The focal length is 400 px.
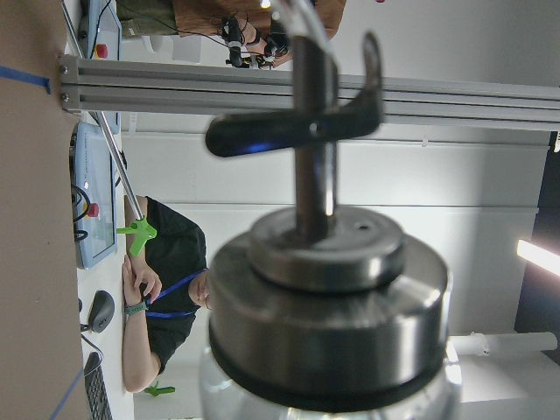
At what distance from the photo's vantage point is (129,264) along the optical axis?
1.22m

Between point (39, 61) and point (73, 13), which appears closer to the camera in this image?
point (39, 61)

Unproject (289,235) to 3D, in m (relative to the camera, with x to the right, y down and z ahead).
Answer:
(0.003, 0.012, 0.172)

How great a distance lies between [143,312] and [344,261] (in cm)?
120.7

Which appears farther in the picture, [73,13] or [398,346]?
[73,13]

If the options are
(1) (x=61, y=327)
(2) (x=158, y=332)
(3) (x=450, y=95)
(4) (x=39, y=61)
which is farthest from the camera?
(2) (x=158, y=332)

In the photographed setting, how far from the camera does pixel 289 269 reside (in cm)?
15.8

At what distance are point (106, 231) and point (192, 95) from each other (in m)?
0.56

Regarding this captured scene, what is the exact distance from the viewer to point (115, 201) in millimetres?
1012

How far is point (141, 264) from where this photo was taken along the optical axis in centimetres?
122.3

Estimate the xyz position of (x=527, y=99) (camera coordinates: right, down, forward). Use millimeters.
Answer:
(350, -156, 574)

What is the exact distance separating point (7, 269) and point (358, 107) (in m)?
0.38

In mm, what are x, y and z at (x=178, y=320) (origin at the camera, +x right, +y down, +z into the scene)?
(-368, 401, 1447)

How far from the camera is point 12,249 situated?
399 mm

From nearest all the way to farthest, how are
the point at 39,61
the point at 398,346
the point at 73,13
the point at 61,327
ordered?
the point at 398,346 → the point at 39,61 → the point at 61,327 → the point at 73,13

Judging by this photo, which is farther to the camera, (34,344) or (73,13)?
(73,13)

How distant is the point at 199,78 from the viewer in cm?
50.8

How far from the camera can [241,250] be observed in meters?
0.19

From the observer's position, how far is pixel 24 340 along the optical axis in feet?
1.39

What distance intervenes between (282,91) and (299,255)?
404mm

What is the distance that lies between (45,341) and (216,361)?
1.307 ft

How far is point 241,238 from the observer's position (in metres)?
0.20

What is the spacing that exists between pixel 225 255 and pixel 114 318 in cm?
106.4
